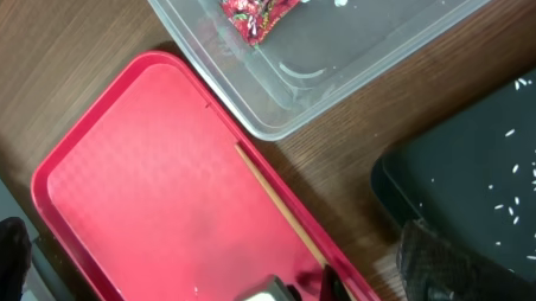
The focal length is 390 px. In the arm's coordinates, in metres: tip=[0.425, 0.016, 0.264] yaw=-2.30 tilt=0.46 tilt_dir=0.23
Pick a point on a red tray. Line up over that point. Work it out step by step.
Red tray: at (171, 228)
Where the gripper would land: (315, 107)
Offset right in the image: about -0.166 m
Offset up in the image: about -0.171 m
Image right, in the arm's axes = (cos(yaw), sin(yaw)) = (cos(-2.30), sin(-2.30)) = (-0.666, -0.746)
Image up, in the arm's axes = (-sin(yaw), cos(yaw)) = (0.746, -0.666)
Move = offset right * image right + offset up * image up = -0.166 * (-0.666, -0.746) + (-0.171) * (0.746, -0.666) = (-0.017, 0.238) m
New position = tip + move = (0.425, 0.016) + (-0.017, 0.238) = (0.408, 0.254) m
Distance to move = sqrt((-0.017)^2 + 0.238^2) = 0.239 m
Lined up before moving (within 0.02 m)? 0.239 >= 0.02, so no
